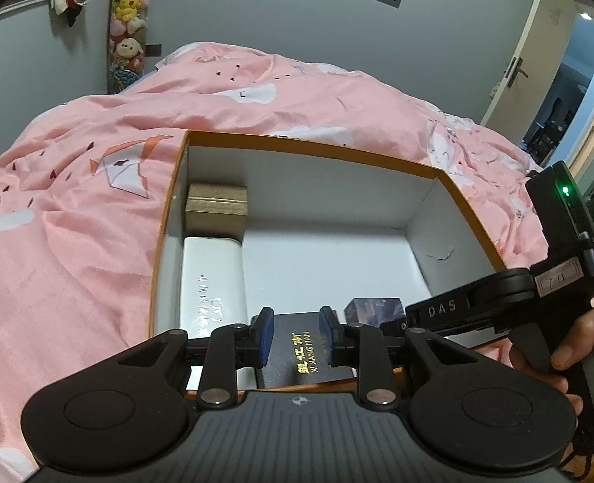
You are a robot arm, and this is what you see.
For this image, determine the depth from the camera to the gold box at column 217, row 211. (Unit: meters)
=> 0.247 meters, roughly.
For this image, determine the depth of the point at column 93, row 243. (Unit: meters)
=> 0.196 meters, roughly.
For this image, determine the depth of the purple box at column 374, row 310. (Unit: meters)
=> 0.260 meters, roughly.
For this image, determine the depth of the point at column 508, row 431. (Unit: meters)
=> 0.037 meters, roughly.
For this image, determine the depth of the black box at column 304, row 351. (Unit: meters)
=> 0.207 meters, roughly.
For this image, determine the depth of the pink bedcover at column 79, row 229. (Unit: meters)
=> 0.197 meters, roughly.
